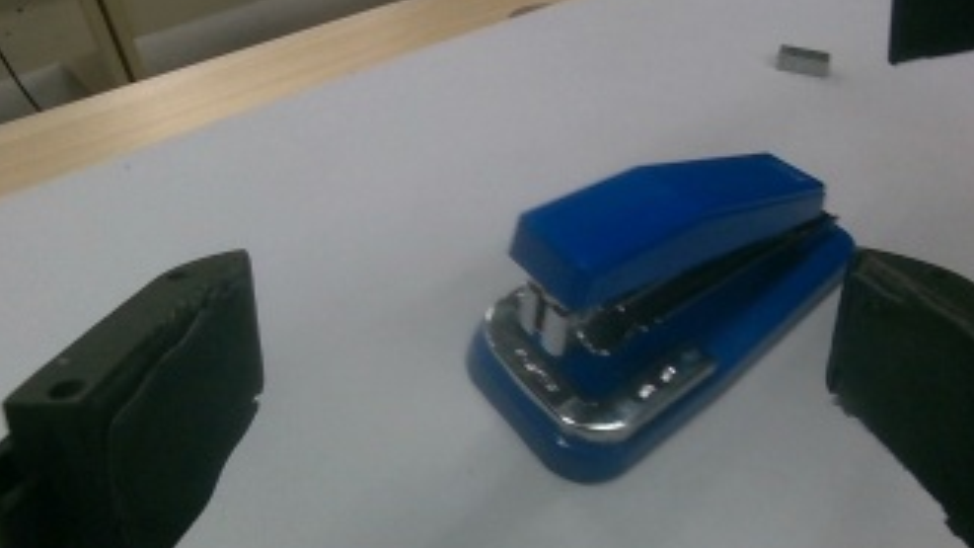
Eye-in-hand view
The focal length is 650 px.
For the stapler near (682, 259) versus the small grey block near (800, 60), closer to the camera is the stapler.
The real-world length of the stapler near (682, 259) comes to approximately 11.6 cm.
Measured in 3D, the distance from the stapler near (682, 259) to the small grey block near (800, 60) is 21.3 cm.
